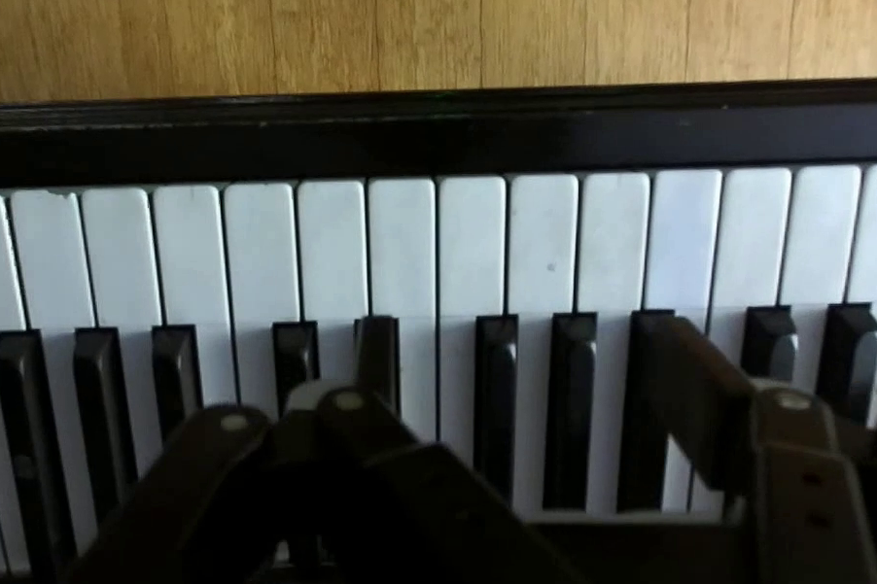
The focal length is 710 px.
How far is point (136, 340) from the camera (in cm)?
24.7
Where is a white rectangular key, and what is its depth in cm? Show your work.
Location: (399, 198)
Edges: (372, 310), (435, 309)
Span in pixels = sqrt((435 - 372)^2 + (310 - 309)^2) = 63 px
Physical span: about 2.2 cm
Distance from the camera = focal length * physical span / span in pixels = 710 * 2.2 / 63 = 24.8 cm
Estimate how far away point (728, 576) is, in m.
0.086
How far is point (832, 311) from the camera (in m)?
0.247
